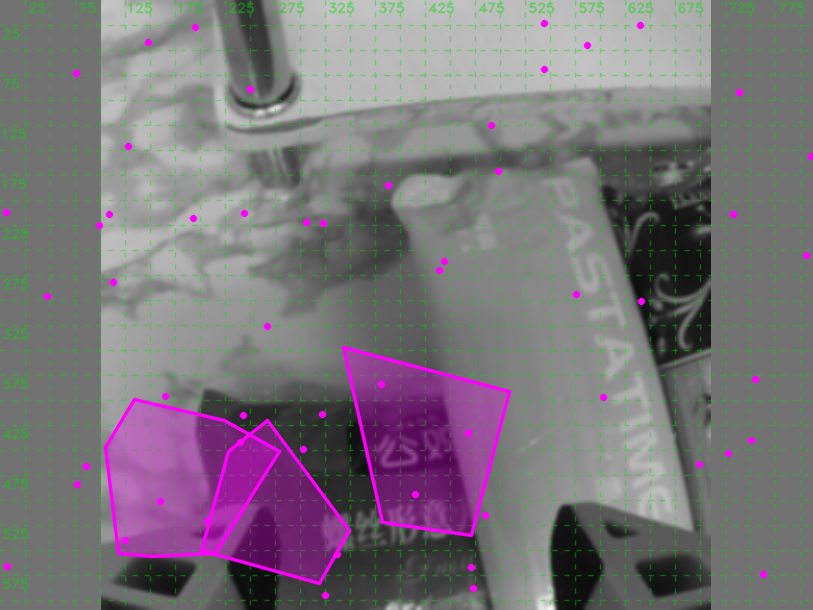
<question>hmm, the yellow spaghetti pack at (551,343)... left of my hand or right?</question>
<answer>right</answer>
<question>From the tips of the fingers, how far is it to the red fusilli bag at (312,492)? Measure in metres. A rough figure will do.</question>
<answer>0.09</answer>
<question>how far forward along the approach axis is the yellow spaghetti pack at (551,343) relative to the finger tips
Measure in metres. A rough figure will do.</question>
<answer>0.08</answer>
